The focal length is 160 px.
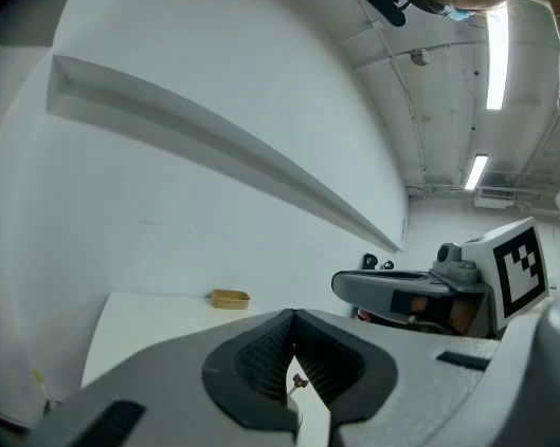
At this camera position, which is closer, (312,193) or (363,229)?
(312,193)

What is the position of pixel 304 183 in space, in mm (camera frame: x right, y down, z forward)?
(156, -262, 1015)

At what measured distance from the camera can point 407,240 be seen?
3.691 meters

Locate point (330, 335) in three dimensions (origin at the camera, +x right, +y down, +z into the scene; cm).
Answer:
(2.5, 5.7, 6.8)

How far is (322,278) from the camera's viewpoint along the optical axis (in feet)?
4.183

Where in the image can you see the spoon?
[297, 383]

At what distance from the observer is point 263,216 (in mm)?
863

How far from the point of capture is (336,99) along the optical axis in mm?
1056

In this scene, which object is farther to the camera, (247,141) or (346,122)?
(346,122)

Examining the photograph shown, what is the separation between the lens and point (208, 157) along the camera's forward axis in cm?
65.9

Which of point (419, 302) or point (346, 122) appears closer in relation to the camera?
point (419, 302)

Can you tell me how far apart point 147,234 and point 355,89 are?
2.117 meters

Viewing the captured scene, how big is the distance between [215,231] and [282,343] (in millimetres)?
680

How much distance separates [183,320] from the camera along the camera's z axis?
44.5 centimetres

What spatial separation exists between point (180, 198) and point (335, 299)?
1562 mm

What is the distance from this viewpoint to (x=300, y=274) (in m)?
1.083

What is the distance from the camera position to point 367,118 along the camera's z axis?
152.6cm

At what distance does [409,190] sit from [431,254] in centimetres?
179.9
